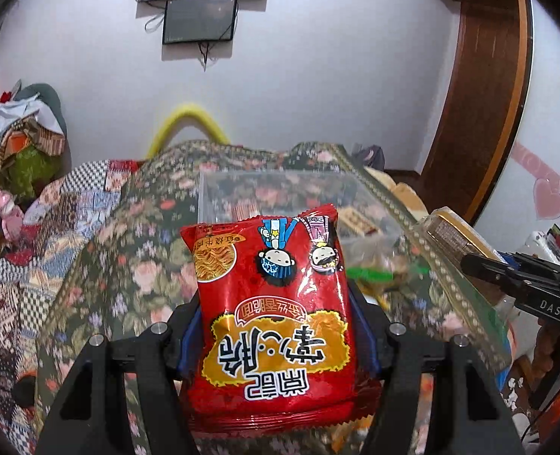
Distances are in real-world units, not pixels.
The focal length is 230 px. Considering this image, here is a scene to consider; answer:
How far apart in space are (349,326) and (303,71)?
153.1 cm

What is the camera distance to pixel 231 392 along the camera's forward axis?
6.6cm

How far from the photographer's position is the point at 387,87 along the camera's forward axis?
4.612 ft

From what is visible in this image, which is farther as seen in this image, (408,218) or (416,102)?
(416,102)

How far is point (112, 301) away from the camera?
21.6cm

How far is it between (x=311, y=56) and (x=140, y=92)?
1.063 meters

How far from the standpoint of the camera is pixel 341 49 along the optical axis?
1.150m

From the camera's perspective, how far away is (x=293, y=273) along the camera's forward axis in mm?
99

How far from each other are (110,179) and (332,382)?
92.9 cm

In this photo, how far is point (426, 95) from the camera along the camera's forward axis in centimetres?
150.9

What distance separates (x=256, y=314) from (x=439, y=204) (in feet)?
7.554

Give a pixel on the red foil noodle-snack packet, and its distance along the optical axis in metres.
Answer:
(275, 319), 0.085 metres

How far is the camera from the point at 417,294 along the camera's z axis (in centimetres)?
27.9

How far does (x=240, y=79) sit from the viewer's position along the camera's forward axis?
116.1cm

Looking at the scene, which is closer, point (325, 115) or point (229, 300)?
point (229, 300)

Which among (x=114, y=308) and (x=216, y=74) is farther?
(x=216, y=74)

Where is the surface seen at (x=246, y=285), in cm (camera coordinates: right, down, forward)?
(-1.3, 2.4, 9.1)

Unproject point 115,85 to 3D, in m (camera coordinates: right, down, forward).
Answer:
(-0.969, -0.827, 0.904)
